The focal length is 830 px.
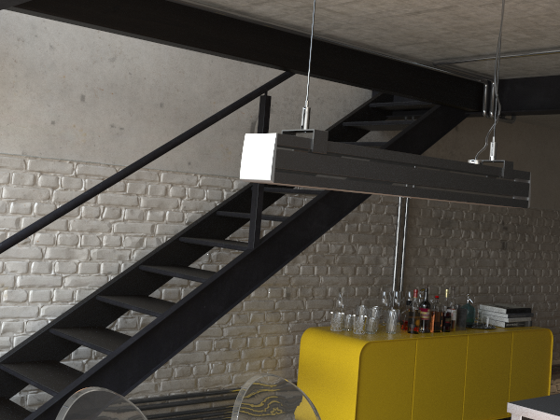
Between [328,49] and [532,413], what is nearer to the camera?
[532,413]

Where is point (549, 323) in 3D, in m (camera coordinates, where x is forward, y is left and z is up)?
(7.70, -2.51, -1.05)

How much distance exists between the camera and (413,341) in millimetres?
5473

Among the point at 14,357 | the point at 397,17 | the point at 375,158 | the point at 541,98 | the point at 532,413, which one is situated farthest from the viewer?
the point at 541,98

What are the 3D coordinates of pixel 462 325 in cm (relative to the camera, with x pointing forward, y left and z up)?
(601, -132, -83)

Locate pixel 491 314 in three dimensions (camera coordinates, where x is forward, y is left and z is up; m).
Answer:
(6.43, -1.64, -0.81)

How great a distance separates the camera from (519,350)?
20.6 feet

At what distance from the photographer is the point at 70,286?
459cm

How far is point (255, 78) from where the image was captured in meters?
5.32

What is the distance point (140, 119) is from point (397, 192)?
2842 mm

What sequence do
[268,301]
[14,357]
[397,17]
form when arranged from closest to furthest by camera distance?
1. [397,17]
2. [14,357]
3. [268,301]

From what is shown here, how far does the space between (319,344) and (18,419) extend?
2.17 meters

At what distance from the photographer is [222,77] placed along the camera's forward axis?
5154 mm

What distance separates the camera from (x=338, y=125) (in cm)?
552

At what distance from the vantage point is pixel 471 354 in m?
5.89

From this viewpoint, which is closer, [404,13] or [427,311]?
[404,13]

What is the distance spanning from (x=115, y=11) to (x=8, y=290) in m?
1.68

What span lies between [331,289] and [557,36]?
8.59 ft

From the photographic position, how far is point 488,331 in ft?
19.8

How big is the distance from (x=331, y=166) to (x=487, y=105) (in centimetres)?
343

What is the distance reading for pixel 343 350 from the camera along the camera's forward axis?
17.2 ft

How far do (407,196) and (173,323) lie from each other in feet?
6.45

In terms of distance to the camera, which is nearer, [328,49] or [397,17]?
[397,17]
